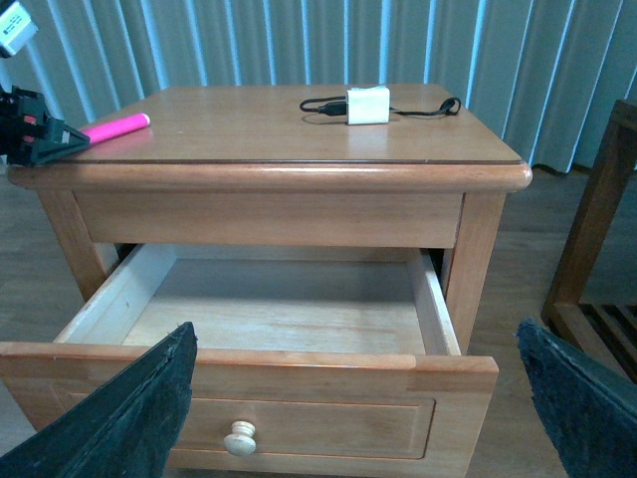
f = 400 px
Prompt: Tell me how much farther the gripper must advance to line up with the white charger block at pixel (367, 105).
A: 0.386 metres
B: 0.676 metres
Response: A

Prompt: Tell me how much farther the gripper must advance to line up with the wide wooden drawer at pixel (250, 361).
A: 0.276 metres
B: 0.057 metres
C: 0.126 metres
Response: C

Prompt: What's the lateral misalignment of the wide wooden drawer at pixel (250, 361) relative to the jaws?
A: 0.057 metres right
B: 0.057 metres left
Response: B

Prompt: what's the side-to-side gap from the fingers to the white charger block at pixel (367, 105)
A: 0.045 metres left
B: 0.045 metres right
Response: B

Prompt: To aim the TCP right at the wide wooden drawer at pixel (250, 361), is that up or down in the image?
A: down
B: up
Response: A

